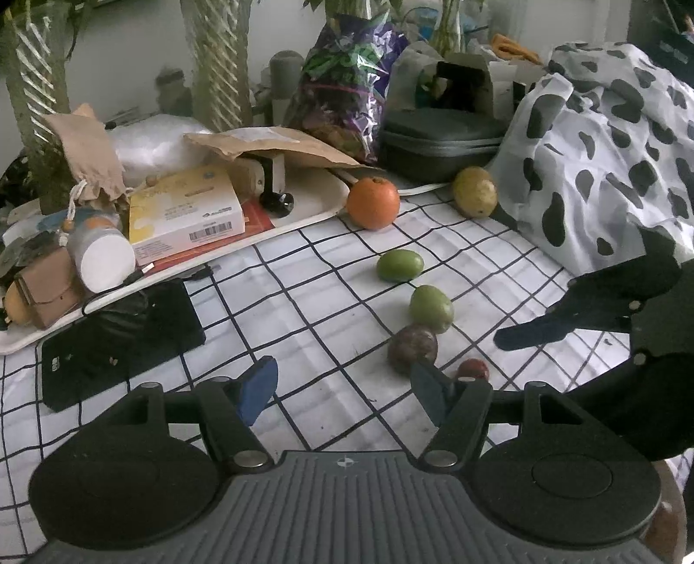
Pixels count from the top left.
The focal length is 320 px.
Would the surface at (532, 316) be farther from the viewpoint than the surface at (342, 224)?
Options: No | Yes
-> No
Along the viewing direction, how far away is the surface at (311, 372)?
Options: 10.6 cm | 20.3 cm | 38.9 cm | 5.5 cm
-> 20.3 cm
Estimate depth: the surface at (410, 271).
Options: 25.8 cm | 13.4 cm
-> 25.8 cm
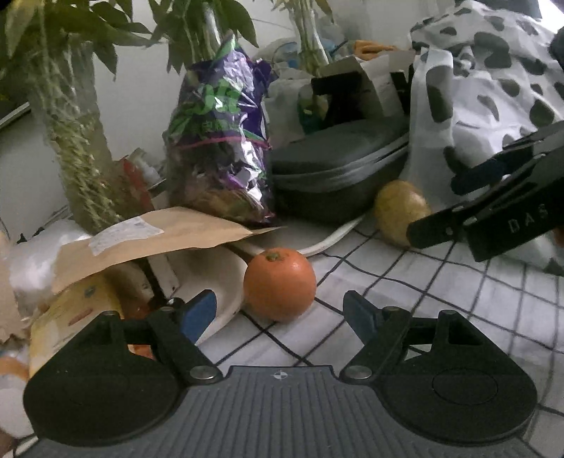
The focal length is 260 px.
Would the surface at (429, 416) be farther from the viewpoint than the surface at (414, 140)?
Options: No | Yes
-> No
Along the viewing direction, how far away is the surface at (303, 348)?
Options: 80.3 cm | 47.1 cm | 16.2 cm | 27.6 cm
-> 16.2 cm
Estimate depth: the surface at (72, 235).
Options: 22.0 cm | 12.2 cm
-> 22.0 cm
